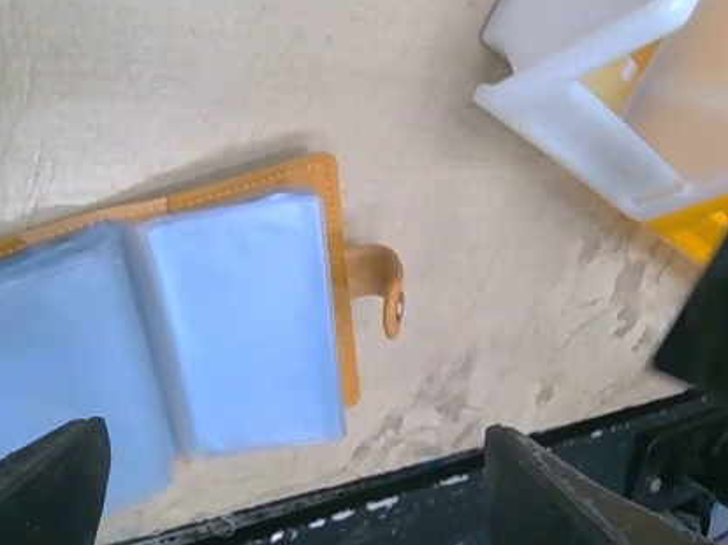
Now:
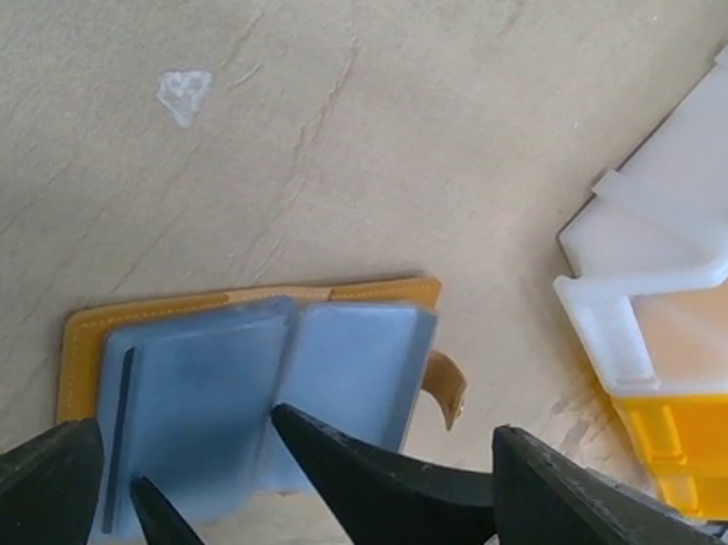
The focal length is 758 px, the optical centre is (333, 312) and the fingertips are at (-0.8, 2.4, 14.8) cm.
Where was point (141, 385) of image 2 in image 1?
out of view
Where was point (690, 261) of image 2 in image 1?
[638, 1]
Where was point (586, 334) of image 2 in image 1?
[554, 152]
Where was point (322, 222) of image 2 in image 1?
[91, 111]
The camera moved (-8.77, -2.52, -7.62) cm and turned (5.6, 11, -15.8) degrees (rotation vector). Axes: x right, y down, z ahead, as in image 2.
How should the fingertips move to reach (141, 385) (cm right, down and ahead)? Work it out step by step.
Match in image 1: out of view, so can't triangulate
Depth by eye ~ 25.1 cm
Right of the camera = (x - centre x) * depth / focal length = (141 - 333) * 25.1 / 758 = -6.4 cm
Down from the camera = (y - centre y) * depth / focal length = (385 - 312) * 25.1 / 758 = 2.4 cm
From the fingertips = (right, down, depth) - fingertips = (-6.4, 2.4, 25.1) - (-0.8, 2.4, 14.8) = (-5.6, 0.0, 10.3) cm
Is that point where the fingertips would close? no
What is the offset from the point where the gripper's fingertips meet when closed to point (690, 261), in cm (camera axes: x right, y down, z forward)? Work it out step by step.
Match in image 1: (638, 1)
Lens distortion: small
Corrected for the turn = (638, 1) rotated by (-5.6, -11, 15.8) degrees = (530, 166)
Shift in x = 530 - 690 = -160 px
Pixels from centre = 530 - 333 = 197 px
Depth = (focal length * move right - pixels from centre * move ahead) / shift = (758 * (-8.77) - 197 * (-7.62)) / (-160) = (-6647.66 - (-1501.14)) / (-160) = -5146.52 / (-160) = 32.2 cm
Right of the camera = (x - centre x) * depth / focal length = (690 - 333) * 32.2 / 758 = 15.2 cm
Down from the camera = (y - centre y) * depth / focal length = (261 - 312) * 32.2 / 758 = -2.2 cm
From the fingertips = (right, down, depth) - fingertips = (15.2, -2.2, 32.2) - (-0.8, 2.4, 14.8) = (16.0, -4.6, 17.4) cm
Is that point where the fingertips would close? no
